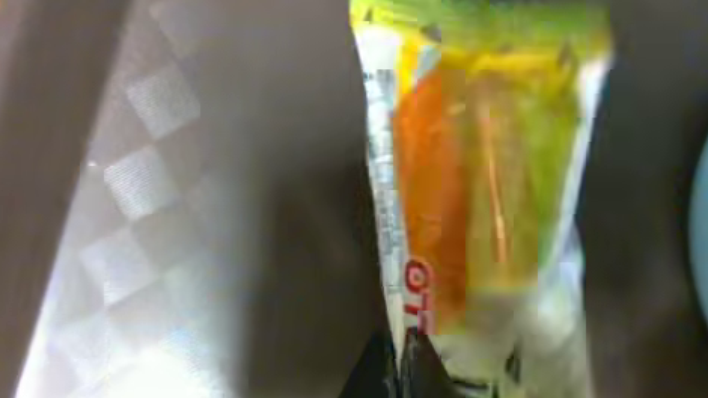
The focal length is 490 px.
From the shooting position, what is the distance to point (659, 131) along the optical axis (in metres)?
0.11

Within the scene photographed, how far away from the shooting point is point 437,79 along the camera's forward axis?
0.10 meters

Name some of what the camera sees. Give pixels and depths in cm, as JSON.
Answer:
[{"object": "snack wrapper", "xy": [491, 183], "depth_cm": 10.2}]

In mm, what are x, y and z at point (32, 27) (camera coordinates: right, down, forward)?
(-66, -35, 105)

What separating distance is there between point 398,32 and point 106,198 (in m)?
0.07

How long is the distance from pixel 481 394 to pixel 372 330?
0.091ft

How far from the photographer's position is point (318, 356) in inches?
4.22

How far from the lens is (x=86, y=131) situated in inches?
4.15

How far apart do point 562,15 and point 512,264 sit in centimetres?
5.7

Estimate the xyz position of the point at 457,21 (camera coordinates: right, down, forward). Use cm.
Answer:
(2.3, -3.9, 10.5)

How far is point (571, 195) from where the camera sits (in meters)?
0.10

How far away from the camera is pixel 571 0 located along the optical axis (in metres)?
0.11

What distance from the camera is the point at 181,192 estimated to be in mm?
106

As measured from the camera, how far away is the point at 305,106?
106 mm

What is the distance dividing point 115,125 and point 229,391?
61 mm
